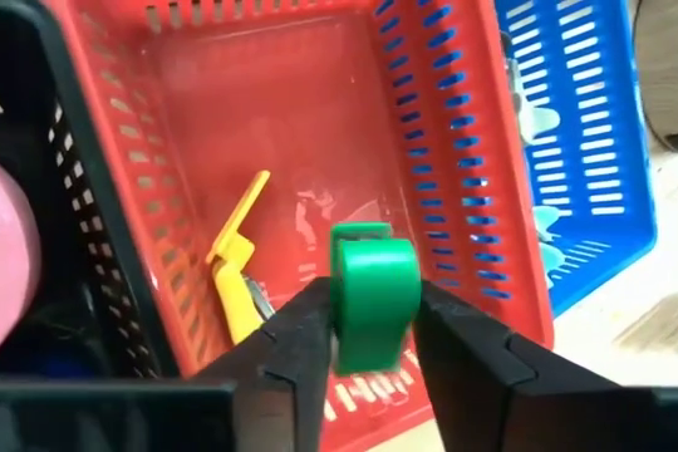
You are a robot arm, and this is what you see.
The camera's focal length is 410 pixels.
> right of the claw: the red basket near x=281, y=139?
No
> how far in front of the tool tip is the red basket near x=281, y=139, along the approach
65 mm
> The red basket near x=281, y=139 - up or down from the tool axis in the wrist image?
Up
